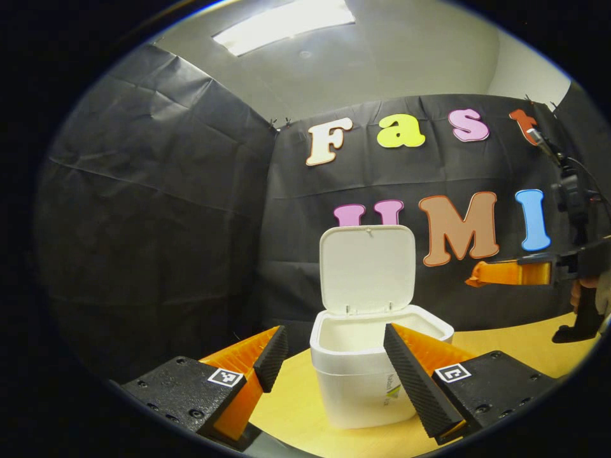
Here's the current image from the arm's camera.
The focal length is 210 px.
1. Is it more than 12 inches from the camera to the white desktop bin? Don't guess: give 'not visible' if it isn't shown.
No.
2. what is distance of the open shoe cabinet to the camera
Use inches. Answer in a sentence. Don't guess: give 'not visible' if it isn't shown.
not visible
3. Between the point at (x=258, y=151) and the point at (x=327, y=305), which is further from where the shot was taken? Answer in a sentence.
I'd go with the point at (x=258, y=151).
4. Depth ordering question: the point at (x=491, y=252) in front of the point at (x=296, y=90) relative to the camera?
Yes.
